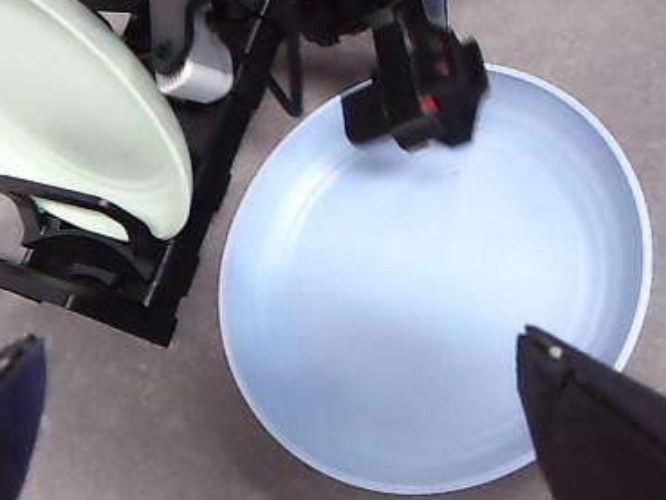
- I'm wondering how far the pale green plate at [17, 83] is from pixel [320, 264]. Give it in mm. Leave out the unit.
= 189
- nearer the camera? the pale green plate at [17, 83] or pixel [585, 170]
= pixel [585, 170]
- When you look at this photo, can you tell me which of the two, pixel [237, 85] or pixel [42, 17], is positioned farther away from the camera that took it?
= pixel [237, 85]
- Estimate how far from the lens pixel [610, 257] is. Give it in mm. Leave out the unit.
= 355
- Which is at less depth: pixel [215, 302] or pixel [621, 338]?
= pixel [621, 338]
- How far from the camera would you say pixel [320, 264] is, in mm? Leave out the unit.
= 413
